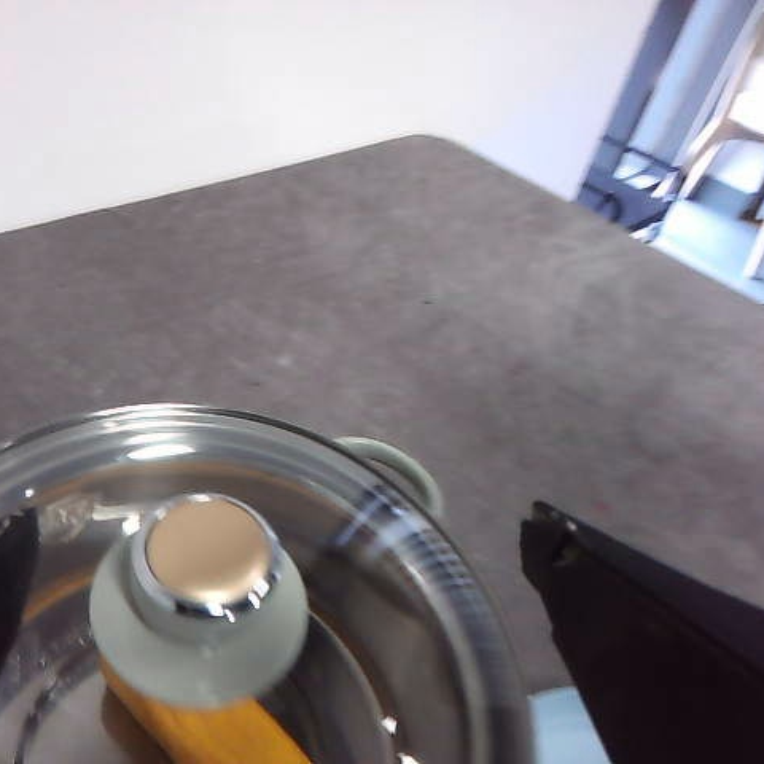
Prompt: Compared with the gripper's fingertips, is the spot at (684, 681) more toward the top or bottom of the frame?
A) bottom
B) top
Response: A

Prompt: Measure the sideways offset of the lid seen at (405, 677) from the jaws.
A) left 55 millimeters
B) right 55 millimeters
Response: B

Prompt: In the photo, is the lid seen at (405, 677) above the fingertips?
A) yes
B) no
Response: B

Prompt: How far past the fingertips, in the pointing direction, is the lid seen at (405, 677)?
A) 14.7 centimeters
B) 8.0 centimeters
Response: A

